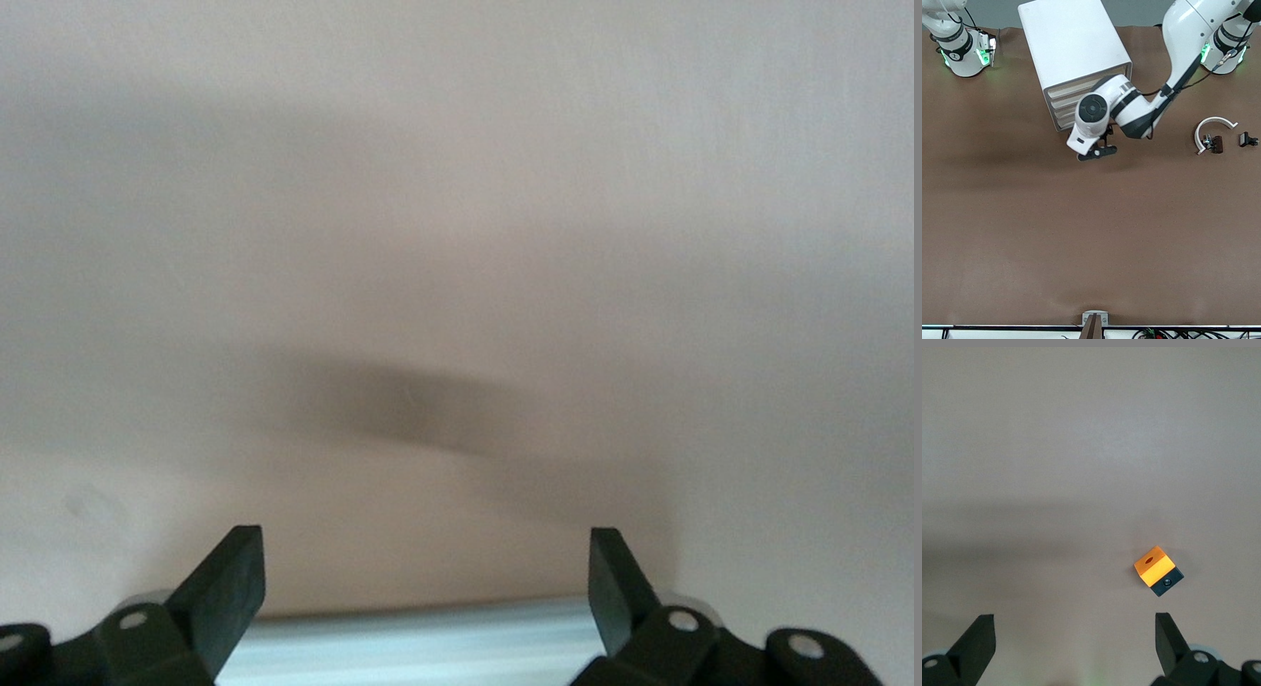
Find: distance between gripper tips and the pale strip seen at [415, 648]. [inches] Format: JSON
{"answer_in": 4.5}
